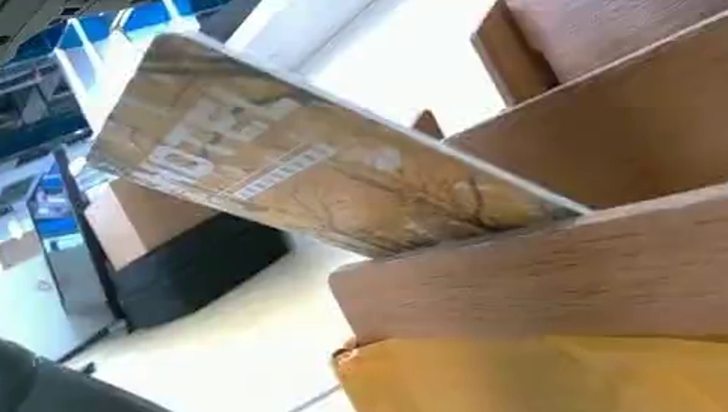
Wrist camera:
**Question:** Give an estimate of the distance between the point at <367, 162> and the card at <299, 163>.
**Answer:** 1.0 centimeters.

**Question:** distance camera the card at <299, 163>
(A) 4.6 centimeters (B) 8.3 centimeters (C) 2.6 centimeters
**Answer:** B

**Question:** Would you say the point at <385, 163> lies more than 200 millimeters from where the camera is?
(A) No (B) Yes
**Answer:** A

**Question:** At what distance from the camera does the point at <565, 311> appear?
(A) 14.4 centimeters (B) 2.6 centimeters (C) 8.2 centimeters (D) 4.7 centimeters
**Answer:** C

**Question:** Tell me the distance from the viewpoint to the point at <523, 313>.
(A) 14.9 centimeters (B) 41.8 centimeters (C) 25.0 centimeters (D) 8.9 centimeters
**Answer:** D

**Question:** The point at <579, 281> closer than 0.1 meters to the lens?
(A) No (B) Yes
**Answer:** B

